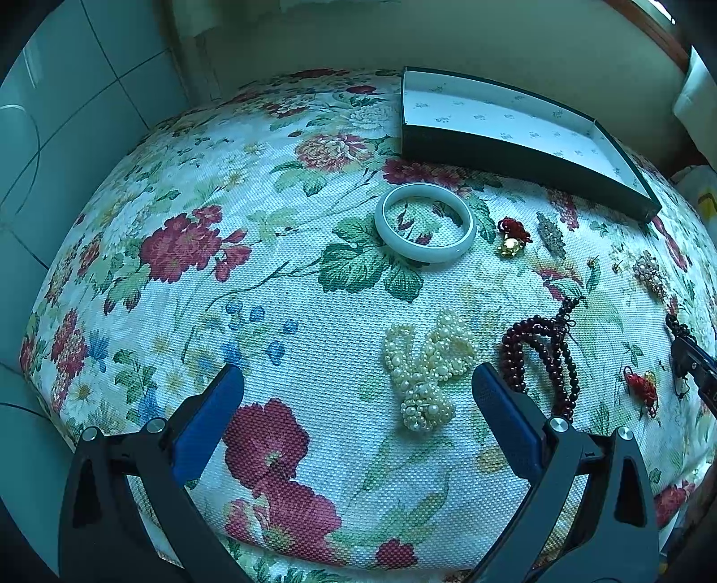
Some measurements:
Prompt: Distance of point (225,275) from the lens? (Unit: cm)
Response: Approximately 16.8 centimeters

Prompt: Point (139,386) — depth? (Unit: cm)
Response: Approximately 12.9 centimeters

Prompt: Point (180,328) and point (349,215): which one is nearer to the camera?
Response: Point (180,328)

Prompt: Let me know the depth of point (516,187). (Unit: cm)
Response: Approximately 20.4 centimeters

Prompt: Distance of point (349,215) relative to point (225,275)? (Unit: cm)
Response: Approximately 9.4 centimeters

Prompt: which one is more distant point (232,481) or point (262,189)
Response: Point (262,189)

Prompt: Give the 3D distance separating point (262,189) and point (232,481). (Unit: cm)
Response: Approximately 20.8 centimeters

